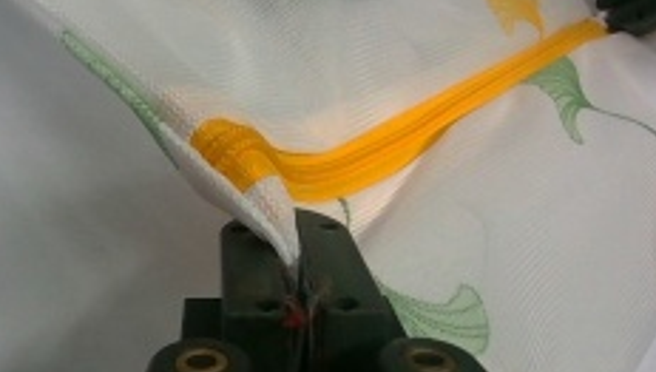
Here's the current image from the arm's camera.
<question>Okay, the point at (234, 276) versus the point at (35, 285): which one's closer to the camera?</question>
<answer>the point at (234, 276)</answer>
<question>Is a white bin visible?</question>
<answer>no</answer>
